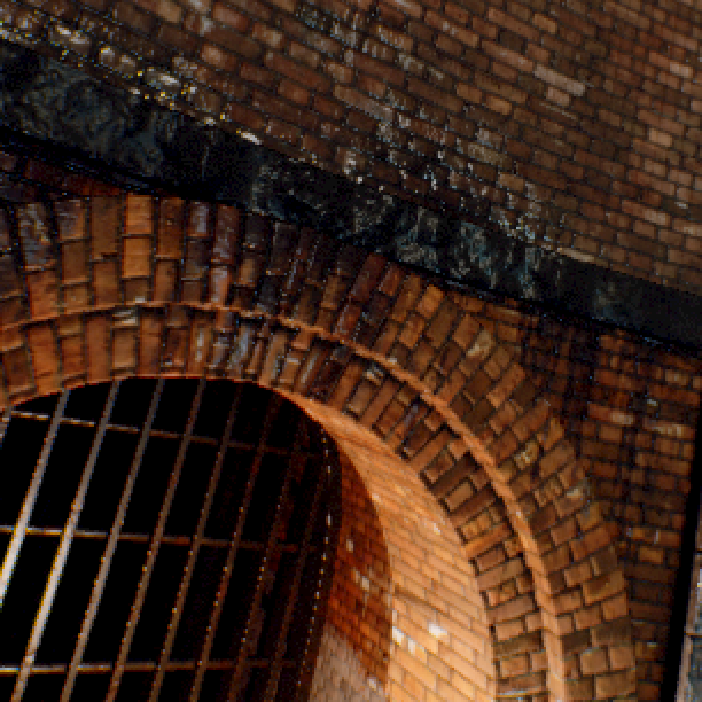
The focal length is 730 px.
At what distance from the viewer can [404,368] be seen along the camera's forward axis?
335cm

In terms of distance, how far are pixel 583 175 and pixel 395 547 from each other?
231 cm

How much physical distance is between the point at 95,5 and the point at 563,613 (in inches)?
132

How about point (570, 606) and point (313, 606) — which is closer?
point (570, 606)

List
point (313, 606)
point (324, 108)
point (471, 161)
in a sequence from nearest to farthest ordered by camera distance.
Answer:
point (324, 108), point (471, 161), point (313, 606)

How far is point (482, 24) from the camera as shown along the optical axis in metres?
3.49

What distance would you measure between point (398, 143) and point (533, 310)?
3.66ft

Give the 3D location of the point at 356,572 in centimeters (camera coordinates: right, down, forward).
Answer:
(10, 166, 625)

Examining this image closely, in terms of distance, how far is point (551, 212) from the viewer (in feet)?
12.2

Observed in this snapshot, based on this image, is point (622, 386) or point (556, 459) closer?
point (556, 459)

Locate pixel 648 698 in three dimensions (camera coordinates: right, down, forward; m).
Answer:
(1.53, 1.71, 3.98)

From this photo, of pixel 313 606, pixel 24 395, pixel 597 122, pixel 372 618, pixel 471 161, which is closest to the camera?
pixel 24 395

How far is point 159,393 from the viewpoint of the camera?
5.72 m

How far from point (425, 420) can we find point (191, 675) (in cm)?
364

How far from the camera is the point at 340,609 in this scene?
639 centimetres

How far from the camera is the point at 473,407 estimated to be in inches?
138

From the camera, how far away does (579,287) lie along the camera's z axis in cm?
367

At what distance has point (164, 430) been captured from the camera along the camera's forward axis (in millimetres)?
5848

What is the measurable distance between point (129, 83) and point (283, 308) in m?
1.05

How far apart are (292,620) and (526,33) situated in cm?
539

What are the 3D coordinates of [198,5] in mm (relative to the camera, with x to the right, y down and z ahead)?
(-611, -1388, 2827)

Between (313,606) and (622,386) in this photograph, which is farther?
(313,606)

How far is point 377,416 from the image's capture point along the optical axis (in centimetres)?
348
